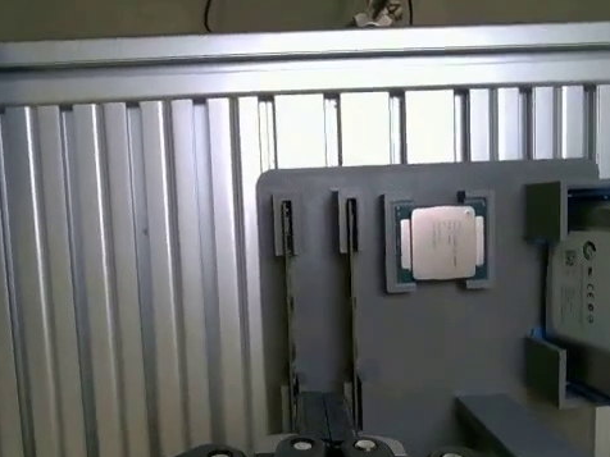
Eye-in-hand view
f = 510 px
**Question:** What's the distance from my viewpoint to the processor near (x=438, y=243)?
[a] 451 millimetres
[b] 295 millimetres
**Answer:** b

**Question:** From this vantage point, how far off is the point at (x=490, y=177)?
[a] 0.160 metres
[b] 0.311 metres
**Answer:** b

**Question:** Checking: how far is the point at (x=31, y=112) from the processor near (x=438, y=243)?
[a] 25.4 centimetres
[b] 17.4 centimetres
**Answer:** a

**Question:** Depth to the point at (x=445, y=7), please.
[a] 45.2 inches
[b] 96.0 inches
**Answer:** a

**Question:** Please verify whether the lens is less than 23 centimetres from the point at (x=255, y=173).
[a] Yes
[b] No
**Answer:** b

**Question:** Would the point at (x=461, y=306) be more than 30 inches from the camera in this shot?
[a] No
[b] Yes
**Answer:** a

